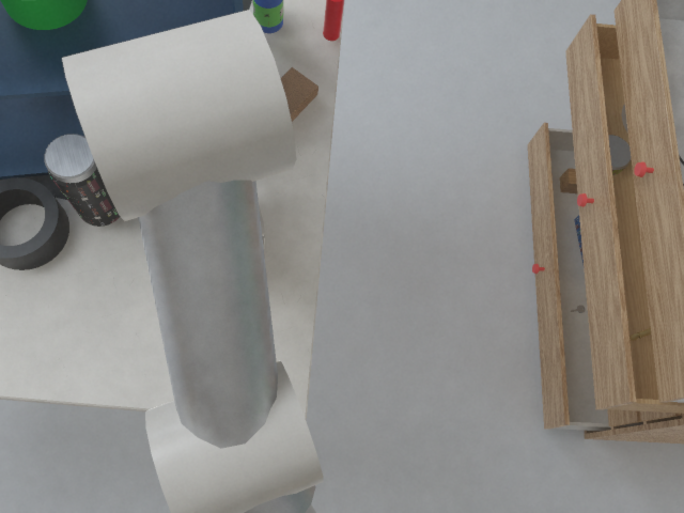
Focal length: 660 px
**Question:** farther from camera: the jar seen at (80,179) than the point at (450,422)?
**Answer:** no

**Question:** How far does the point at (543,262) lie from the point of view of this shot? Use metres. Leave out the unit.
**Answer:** 1.76

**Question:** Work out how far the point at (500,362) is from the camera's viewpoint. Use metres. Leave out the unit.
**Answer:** 1.74

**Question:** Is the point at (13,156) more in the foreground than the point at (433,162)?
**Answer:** yes

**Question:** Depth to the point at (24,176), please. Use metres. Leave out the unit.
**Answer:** 0.88

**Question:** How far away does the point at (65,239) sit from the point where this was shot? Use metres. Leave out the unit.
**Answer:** 0.86

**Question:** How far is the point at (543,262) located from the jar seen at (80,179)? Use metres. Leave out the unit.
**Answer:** 1.32

